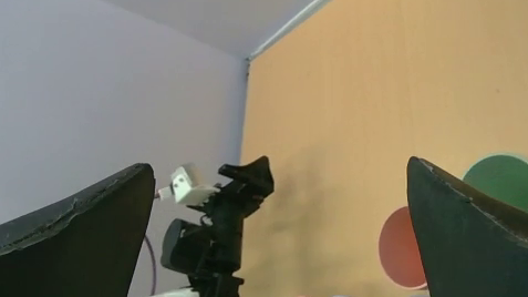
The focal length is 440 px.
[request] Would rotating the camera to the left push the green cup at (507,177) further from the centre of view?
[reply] yes
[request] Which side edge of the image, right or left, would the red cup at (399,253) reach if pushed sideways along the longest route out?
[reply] left
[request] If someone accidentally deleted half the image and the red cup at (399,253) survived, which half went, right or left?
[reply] left
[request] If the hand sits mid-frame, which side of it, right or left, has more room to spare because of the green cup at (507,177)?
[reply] left
